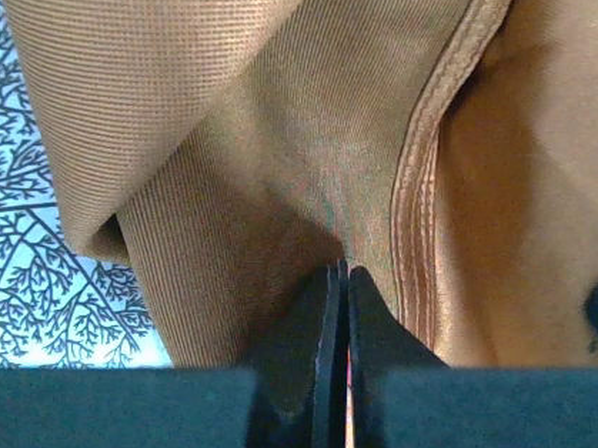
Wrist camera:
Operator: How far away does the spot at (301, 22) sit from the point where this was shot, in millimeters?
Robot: Roughly 102 mm from the viewpoint.
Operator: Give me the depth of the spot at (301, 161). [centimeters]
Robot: Roughly 11.6 cm from the viewpoint.
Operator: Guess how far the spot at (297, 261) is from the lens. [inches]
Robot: The depth is 4.9 in.
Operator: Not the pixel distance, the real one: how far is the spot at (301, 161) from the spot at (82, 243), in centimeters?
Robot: Roughly 4.1 cm.
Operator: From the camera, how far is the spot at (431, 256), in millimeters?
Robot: It's roughly 138 mm from the lens.
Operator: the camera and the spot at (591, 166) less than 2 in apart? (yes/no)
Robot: No
